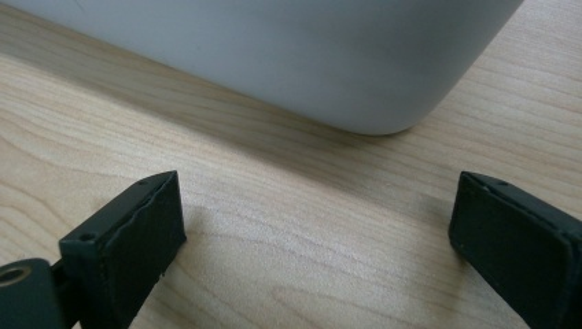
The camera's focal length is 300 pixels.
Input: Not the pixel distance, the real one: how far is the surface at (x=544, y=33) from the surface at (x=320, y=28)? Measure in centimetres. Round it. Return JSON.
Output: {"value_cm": 14}
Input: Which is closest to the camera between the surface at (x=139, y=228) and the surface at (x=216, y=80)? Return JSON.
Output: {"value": "surface at (x=139, y=228)"}
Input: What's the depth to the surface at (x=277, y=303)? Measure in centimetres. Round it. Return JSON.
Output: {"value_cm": 9}
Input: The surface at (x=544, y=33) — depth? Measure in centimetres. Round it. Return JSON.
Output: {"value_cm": 14}
